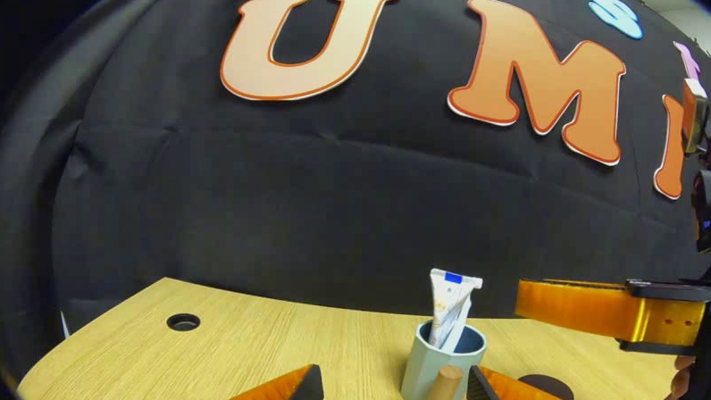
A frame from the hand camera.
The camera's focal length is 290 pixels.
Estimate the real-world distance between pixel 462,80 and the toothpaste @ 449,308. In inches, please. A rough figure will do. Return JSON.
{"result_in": 16}
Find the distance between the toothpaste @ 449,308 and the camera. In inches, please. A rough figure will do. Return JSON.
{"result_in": 10}
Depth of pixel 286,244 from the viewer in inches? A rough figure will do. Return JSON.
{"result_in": 19}
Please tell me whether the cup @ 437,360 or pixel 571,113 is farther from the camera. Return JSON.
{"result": "pixel 571,113"}
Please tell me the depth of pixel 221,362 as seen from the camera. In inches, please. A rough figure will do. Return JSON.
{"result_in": 11}
